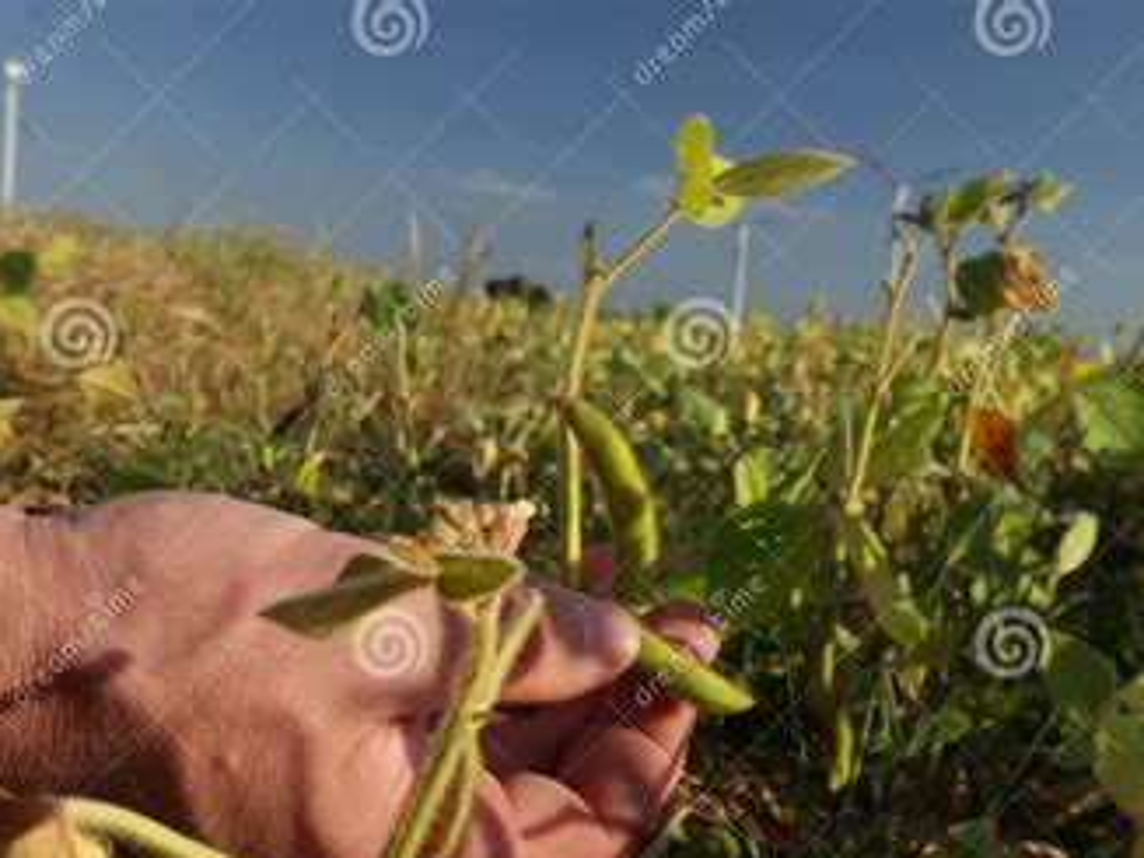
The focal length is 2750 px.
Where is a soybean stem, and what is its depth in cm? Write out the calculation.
Pixel: (575, 383)
Opposite edges: (565, 579), (669, 204)
Span in the image = √((669 - 565)² + (579 - 204)²) = 389 px
True span ≈ 9.7 cm
Depth = focal length × true span / span in the image = 2750 × 9.7 / 389 = 68.6 cm
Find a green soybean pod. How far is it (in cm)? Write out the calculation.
Pixel: (620, 495)
Opposite edges: (585, 400), (641, 597)
Span in the image = √((641 - 585)² + (597 - 400)²) = 205 px
True span ≈ 5.1 cm
Depth = focal length × true span / span in the image = 2750 × 5.1 / 205 = 68.4 cm
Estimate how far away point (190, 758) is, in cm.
61.7
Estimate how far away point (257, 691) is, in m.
0.613
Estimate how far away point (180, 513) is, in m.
0.627
